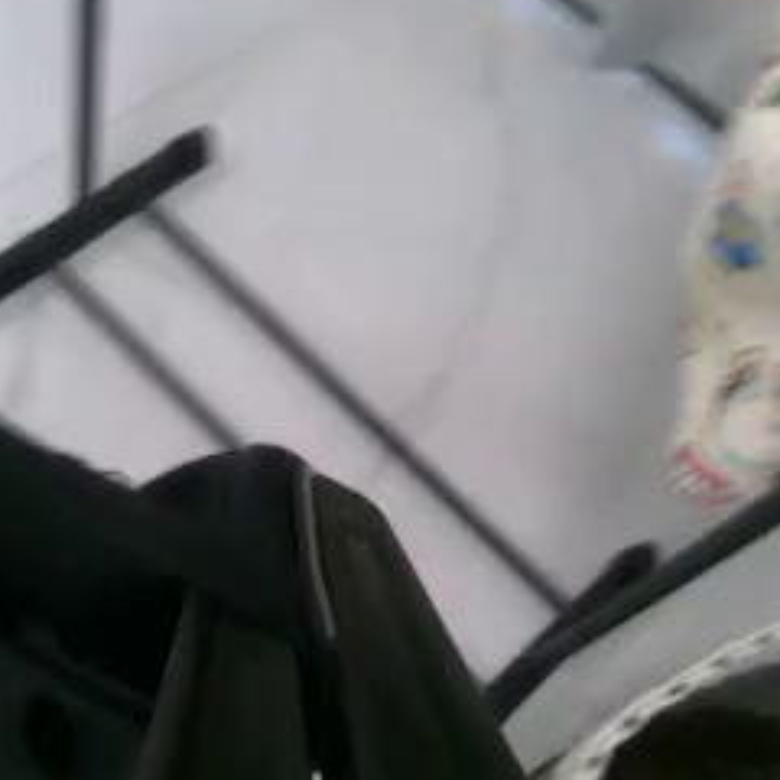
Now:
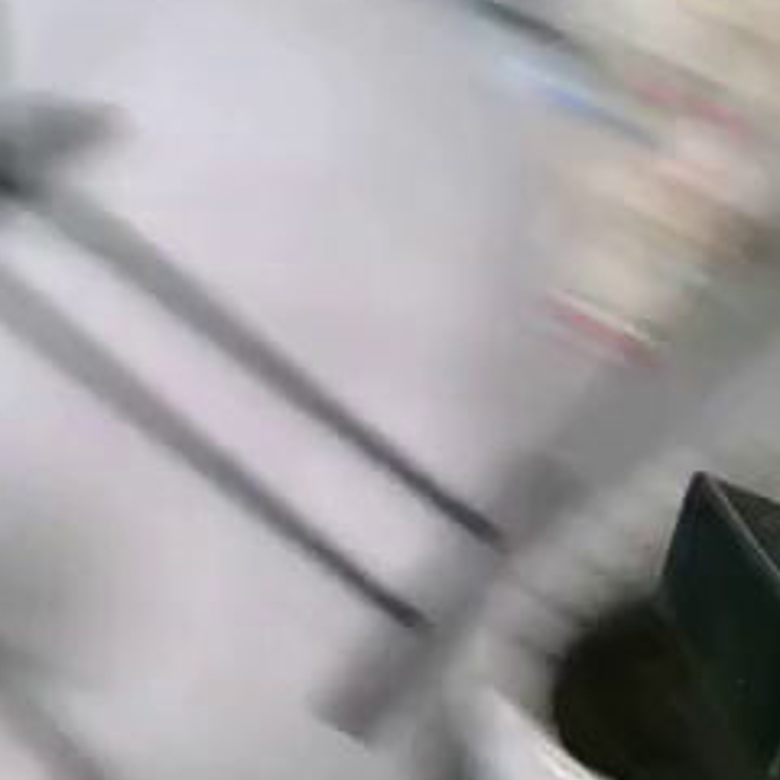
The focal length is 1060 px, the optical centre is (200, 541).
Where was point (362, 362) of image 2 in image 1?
[473, 431]
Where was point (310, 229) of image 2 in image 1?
[437, 288]
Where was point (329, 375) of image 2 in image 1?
[439, 440]
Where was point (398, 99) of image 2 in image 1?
[543, 163]
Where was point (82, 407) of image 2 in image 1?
[187, 446]
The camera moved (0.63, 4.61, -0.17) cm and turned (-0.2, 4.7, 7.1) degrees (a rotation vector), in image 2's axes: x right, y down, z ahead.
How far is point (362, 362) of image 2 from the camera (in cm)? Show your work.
In image 1: (473, 431)
Lens distortion: small
Corrected for the turn = (473, 431) rotated by (0.2, -4.7, -7.1) degrees = (367, 402)
Parallax in y = 402 - 362 = 40 px
Pixels from centre = 402 - 541 = -139 px
Depth = (focal length * move down - pixels from centre * move ahead) / parallax = (1060 * 4.61 - (-139) * (-0.17)) / 40 = (4886.6 - 23.63) / 40 = 4862.97 / 40 = 121.6 cm
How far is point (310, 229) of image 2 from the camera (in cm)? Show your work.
In image 1: (437, 288)
Lens distortion: small
Corrected for the turn = (437, 288) rotated by (0.2, -4.7, -7.1) degrees = (315, 266)
Parallax in y = 266 - 229 = 37 px
Pixels from centre = 266 - 541 = -275 px
Depth = (focal length * move down - pixels from centre * move ahead) / parallax = (1060 * 4.61 - (-275) * (-0.17)) / 37 = (4886.6 - 46.75) / 37 = 4839.85 / 37 = 130.8 cm
